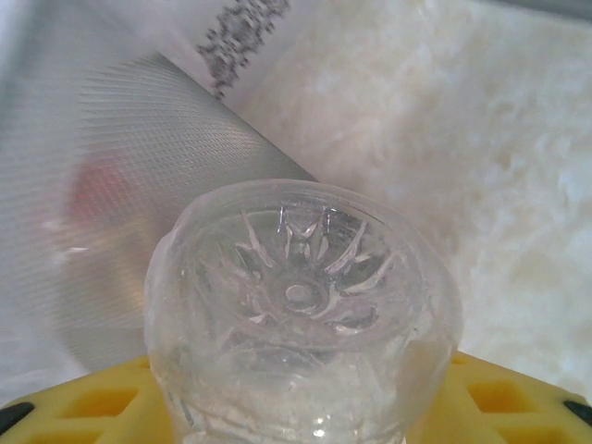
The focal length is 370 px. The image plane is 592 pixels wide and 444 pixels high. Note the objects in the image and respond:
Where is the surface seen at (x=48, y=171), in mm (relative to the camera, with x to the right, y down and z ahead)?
(-89, -20, 130)

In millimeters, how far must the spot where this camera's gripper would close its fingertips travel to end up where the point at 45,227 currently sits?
105

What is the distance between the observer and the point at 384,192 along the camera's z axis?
1.123 ft

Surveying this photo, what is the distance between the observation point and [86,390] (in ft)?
0.22

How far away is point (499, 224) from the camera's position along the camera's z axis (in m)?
0.27

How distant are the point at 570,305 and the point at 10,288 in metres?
0.29

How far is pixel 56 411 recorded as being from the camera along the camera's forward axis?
6.1 cm

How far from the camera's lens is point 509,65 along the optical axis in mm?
304

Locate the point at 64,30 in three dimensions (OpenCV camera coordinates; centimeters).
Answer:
(-9.0, -7.6, 13.9)

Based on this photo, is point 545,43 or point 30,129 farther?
point 545,43

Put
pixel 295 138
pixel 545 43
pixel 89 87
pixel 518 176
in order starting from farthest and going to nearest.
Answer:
pixel 295 138
pixel 545 43
pixel 518 176
pixel 89 87

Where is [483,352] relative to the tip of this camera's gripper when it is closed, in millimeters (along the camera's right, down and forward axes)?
(127, 51, 153)

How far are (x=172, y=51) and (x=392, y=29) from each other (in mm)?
282

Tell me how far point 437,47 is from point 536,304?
26.1 centimetres

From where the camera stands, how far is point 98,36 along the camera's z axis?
0.15m

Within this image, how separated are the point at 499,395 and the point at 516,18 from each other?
35.9cm

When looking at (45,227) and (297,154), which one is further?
(297,154)

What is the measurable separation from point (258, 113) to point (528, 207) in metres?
0.38

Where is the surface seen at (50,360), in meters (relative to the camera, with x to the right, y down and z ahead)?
(-0.107, 0.058, 0.156)

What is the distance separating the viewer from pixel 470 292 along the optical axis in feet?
0.87

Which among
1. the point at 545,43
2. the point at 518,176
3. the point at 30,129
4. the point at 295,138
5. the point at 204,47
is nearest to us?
the point at 30,129

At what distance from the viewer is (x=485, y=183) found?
28.4 cm

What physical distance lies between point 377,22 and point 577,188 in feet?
0.98

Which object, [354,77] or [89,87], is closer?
[89,87]

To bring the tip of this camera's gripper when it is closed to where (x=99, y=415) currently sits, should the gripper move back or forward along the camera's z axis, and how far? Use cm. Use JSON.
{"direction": "back", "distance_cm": 2.5}

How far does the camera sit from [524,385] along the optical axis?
69 millimetres

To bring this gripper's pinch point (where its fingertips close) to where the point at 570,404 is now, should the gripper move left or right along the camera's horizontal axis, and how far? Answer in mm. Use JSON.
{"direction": "right", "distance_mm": 47}
